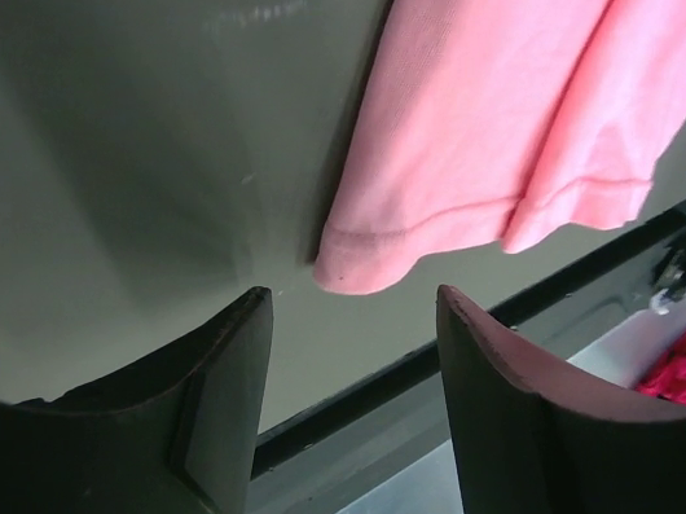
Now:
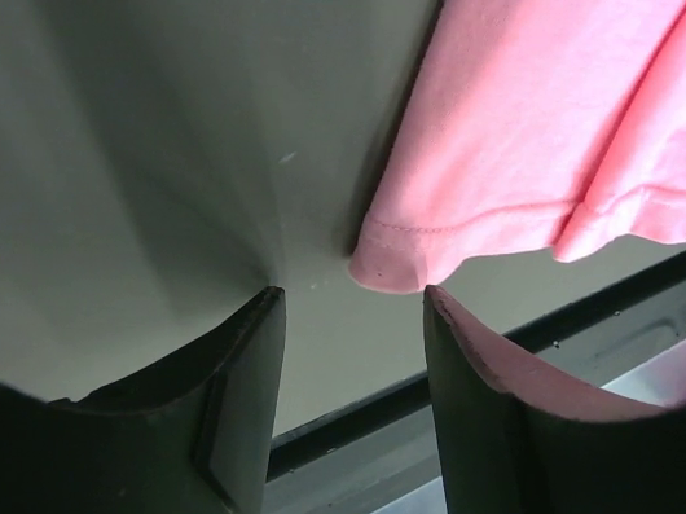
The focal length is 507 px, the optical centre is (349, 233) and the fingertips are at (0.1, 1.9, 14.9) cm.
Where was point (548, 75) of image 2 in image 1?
[481, 89]
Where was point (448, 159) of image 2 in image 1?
[397, 169]
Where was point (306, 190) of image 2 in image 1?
[267, 207]
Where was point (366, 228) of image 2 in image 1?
[326, 236]
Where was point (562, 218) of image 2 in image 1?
[507, 213]
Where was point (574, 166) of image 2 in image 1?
[513, 166]
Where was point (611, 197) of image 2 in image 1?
[550, 191]
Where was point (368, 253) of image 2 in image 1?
[329, 259]
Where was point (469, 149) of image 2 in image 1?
[416, 159]
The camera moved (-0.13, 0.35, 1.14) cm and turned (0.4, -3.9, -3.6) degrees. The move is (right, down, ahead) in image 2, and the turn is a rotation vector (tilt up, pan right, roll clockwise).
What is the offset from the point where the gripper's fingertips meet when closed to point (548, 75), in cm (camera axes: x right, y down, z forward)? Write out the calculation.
In image 1: (481, 89)
Lens distortion: small
With the camera's turn undone = (481, 89) rotated by (-0.4, 3.9, 3.6) degrees = (527, 100)
Shift in y = 100 - 75 = 25 px
Pixels from centre = 100 - 233 = -133 px
Depth = (focal length * move down - pixels from centre * move ahead) / shift = (507 * 0.35 - (-133) * 1.14) / 25 = (177.45 - (-151.62)) / 25 = 329.07 / 25 = 13.2 cm
Right of the camera = (x - centre x) * depth / focal length = (548 - 349) * 13.2 / 507 = 5.2 cm
Down from the camera = (y - centre y) * depth / focal length = (75 - 233) * 13.2 / 507 = -4.1 cm
From the fingertips = (right, down, depth) - fingertips = (5.2, -4.1, 13.2) - (0.1, 1.9, 14.9) = (5.1, -6.0, -1.7) cm
Between the fingers? no
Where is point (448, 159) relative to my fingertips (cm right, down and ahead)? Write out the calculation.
In image 1: (397, 169)
Lens distortion: small
With the camera's turn undone = (397, 169) rotated by (-0.4, 3.9, 3.6) degrees = (436, 176)
Shift in y = 176 - 159 = 17 px
Pixels from centre = 176 - 233 = -57 px
Depth = (focal length * move down - pixels from centre * move ahead) / shift = (507 * 0.35 - (-57) * 1.14) / 17 = (177.45 - (-64.98)) / 17 = 242.43 / 17 = 14.3 cm
Right of the camera = (x - centre x) * depth / focal length = (448 - 349) * 14.3 / 507 = 2.8 cm
Down from the camera = (y - centre y) * depth / focal length = (159 - 233) * 14.3 / 507 = -2.1 cm
From the fingertips = (right, down, depth) - fingertips = (2.8, -2.1, 14.3) - (0.1, 1.9, 14.9) = (2.7, -4.0, -0.6) cm
Between the fingers? no
